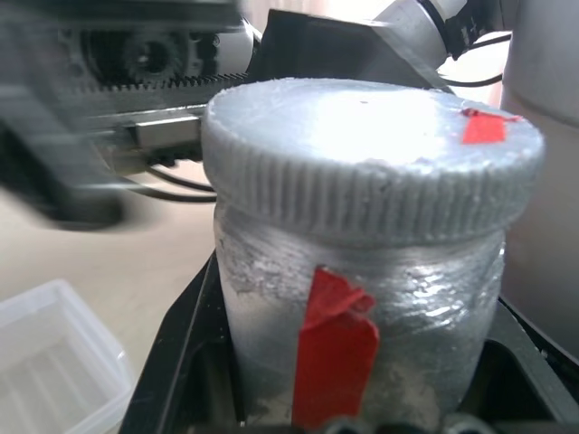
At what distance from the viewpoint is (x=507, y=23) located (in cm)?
25.1

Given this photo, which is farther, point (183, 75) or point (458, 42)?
point (458, 42)

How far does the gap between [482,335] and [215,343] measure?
45 mm

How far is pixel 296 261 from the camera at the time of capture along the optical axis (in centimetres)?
5.5

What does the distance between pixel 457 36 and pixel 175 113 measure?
0.254 meters

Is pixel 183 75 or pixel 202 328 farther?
pixel 183 75

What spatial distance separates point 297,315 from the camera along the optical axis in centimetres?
5.6

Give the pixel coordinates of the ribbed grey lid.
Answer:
[362,153]

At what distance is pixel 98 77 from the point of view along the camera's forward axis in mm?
86

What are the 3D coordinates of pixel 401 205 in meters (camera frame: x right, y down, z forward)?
(0.016, -0.002, 0.050)

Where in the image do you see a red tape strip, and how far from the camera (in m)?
[334, 349], 0.056 m

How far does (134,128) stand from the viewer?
0.091 metres

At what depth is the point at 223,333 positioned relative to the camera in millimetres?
62

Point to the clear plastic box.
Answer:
(54, 356)

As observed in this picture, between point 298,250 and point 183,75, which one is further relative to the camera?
point 183,75

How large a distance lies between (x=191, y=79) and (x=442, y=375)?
9.6 cm

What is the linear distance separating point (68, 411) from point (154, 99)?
226mm

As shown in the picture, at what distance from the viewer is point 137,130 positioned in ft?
0.301

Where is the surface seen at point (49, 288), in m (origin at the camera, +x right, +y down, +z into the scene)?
(-0.176, 0.052, 0.258)

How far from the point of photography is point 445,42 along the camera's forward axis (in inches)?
10.65
